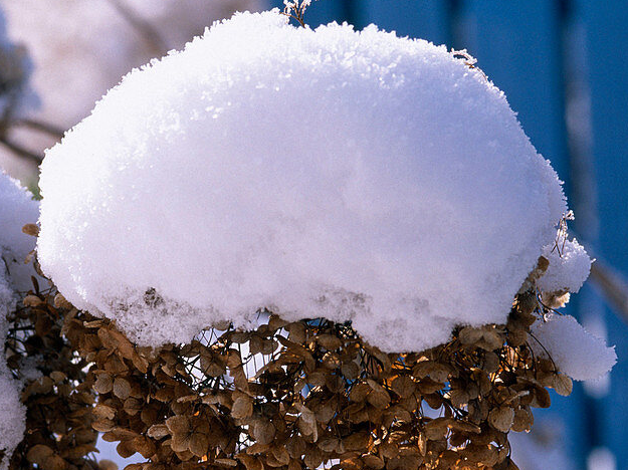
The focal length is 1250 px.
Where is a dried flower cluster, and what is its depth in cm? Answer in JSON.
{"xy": [321, 418], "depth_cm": 37.2}
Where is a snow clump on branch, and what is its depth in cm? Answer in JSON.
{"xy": [299, 190], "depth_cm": 36.1}
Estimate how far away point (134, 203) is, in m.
0.373
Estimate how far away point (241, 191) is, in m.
0.364
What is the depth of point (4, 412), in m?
0.418
